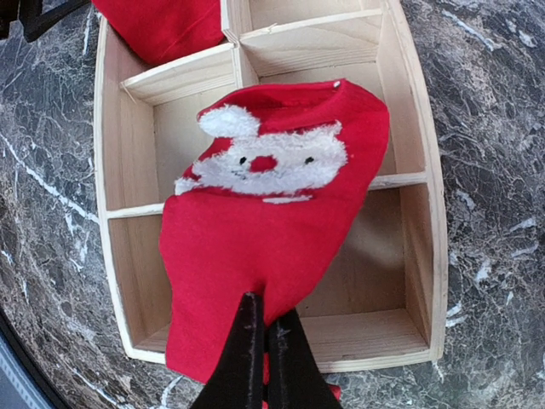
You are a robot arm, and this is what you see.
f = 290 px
Depth to the surface at [87, 158], please.
Answer: about 201 mm
Which sits closer to the camera, the surface at [203, 45] or the surface at [180, 215], in this frame?
Answer: the surface at [180, 215]
How much deeper does the surface at [334, 271] sit in the image than the surface at [445, 258]?
Answer: about 63 mm
What's the range from the camera to the surface at [244, 146]?
Answer: about 97 mm
Please estimate how far the surface at [159, 110] lies from the surface at [87, 158].
Answer: about 77 mm
Not the pixel distance, the real one: how far is the surface at [180, 215] from the surface at [203, 45]?
Answer: about 126 mm
Using depth, how far is the surface at [445, 258] from the surface at [334, 271]?
Answer: about 72 mm
Distance of the surface at [159, 110] from the lens?
Answer: about 183 mm
